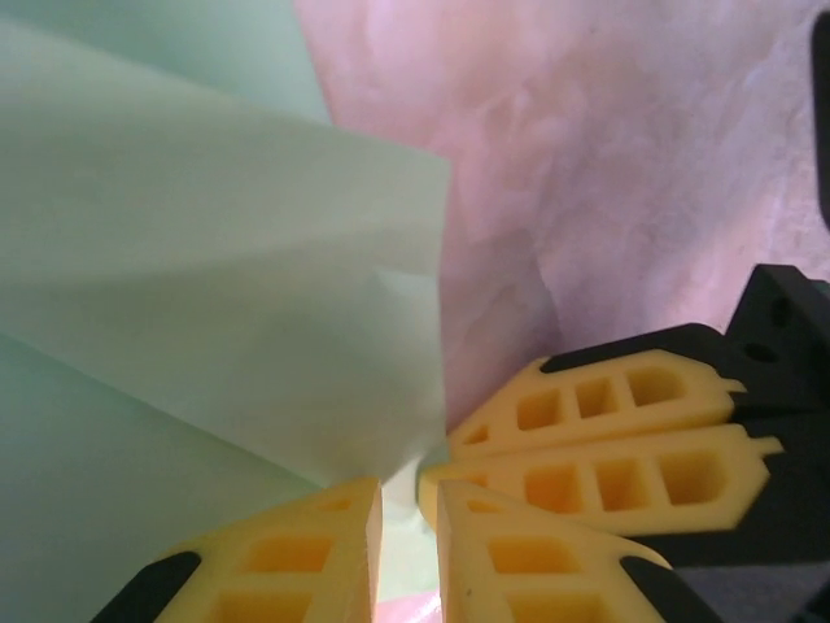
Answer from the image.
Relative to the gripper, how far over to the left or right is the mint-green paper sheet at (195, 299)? left by 3.1 cm
